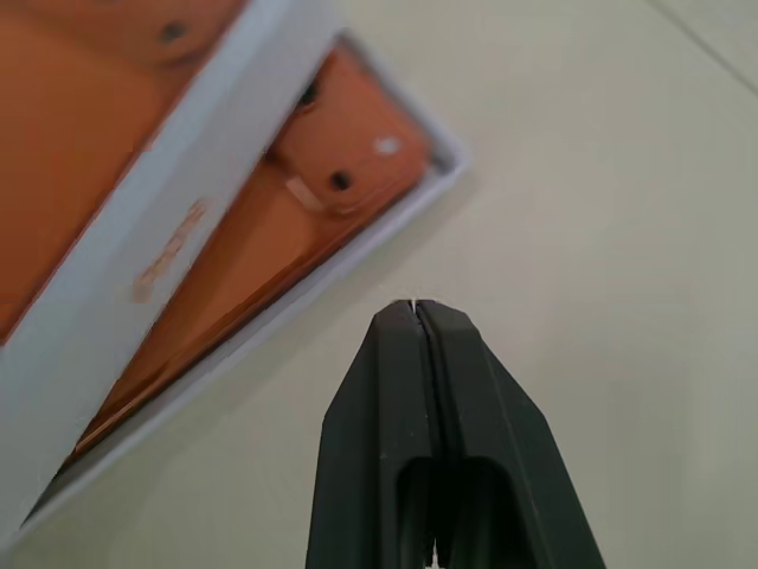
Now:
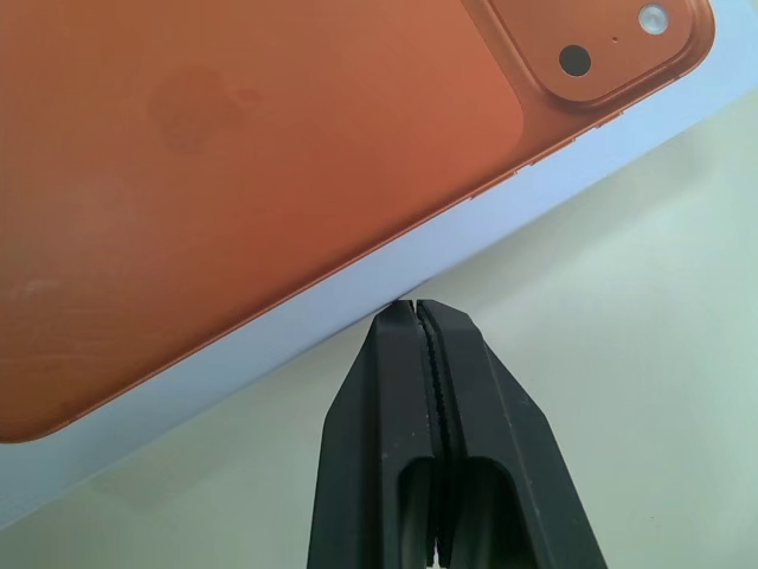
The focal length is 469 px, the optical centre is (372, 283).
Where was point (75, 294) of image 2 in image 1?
out of view
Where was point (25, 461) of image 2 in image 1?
out of view
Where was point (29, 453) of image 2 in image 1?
out of view
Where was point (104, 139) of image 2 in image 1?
out of view
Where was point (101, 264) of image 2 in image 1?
out of view
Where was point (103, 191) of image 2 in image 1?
out of view
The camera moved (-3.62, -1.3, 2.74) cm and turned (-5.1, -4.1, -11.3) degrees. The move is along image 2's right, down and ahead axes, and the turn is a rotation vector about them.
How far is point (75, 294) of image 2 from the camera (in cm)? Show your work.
Match in image 1: out of view, so can't triangulate
Depth by eye ≈ 9.0 cm
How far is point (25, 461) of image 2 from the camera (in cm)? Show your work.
Match in image 1: out of view, so can't triangulate
Depth by eye ≈ 8.1 cm
